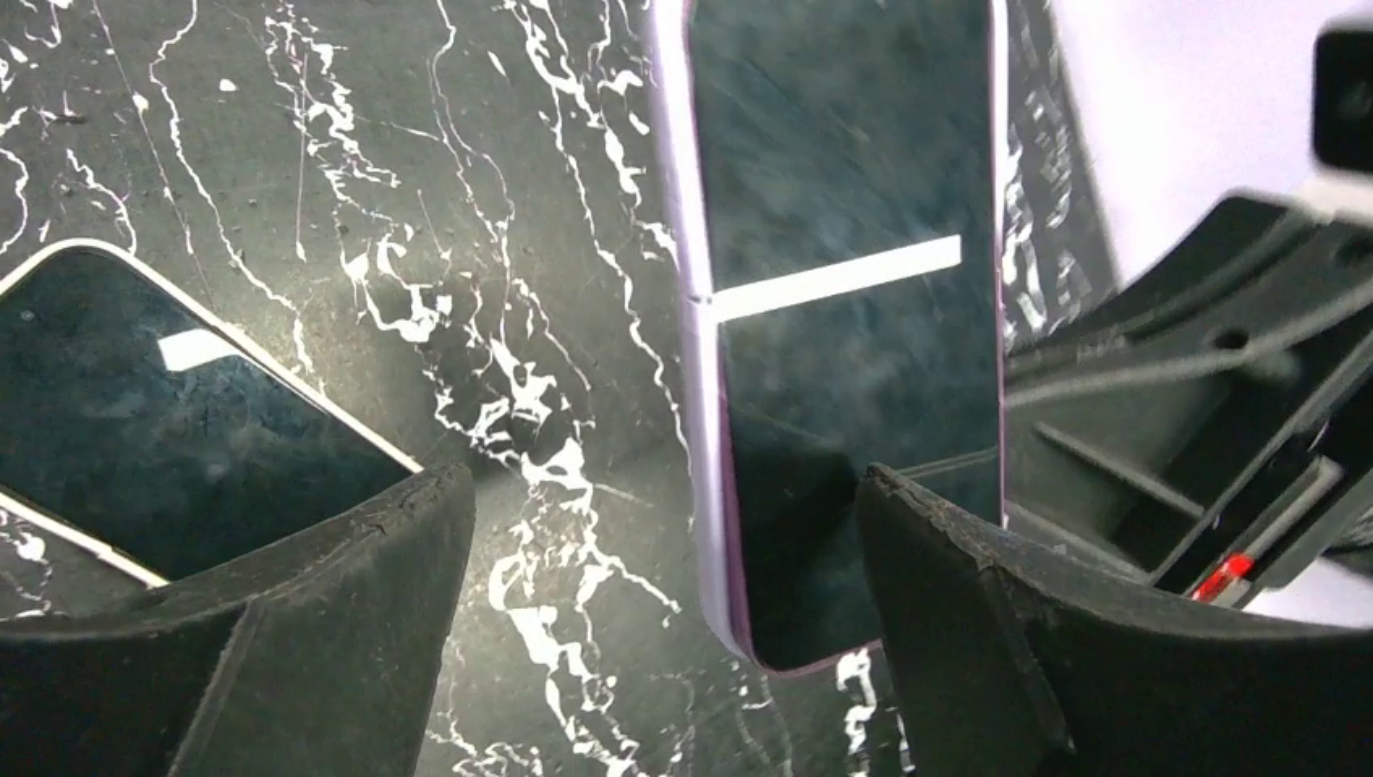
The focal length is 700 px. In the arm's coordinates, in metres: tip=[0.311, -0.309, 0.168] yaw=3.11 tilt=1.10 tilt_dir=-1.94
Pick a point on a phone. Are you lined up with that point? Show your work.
Phone: at (831, 101)
Where the gripper would land, going straight down: (662, 478)
Offset right in the image ≈ 0.013 m
Offset up in the image ≈ 0.070 m
Image right, in the arm's axes = (cos(yaw), sin(yaw)) = (cos(3.11), sin(3.11)) = (-1.000, 0.032)
Image up, in the arm's axes = (-sin(yaw), cos(yaw)) = (-0.032, -1.000)
Move = offset right × image right + offset up × image up = 0.013 × (-1.000, 0.032) + 0.070 × (-0.032, -1.000) = (-0.015, -0.070) m
Target = tip + move = (0.311, -0.309) + (-0.015, -0.070) = (0.296, -0.379) m
Length of the move = √((-0.015)² + (-0.070)²) = 0.072 m
Lined up (within 0.02 m)? 0.072 ≥ 0.02, so no
